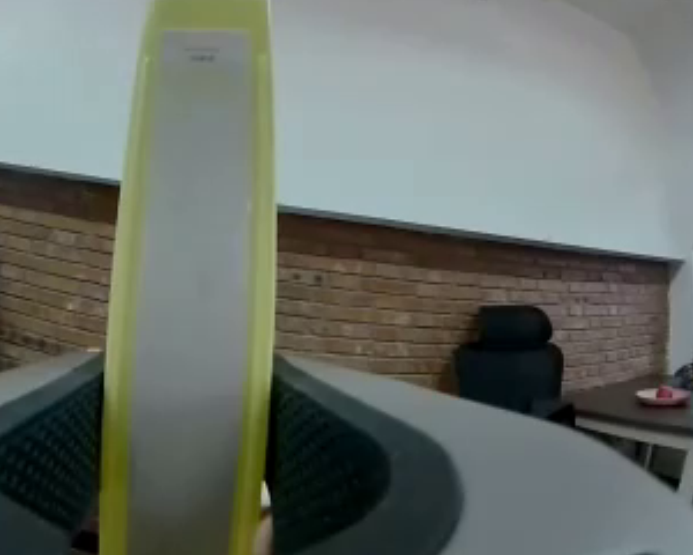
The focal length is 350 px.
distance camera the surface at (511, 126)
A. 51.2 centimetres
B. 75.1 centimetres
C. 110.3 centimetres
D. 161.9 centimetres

D. 161.9 centimetres

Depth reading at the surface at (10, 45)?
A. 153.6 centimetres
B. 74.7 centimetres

B. 74.7 centimetres

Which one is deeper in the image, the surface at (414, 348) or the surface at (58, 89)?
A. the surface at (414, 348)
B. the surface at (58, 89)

A. the surface at (414, 348)

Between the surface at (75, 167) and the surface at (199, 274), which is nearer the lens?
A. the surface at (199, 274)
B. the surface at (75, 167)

A. the surface at (199, 274)

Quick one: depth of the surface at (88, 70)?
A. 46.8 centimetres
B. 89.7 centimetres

B. 89.7 centimetres

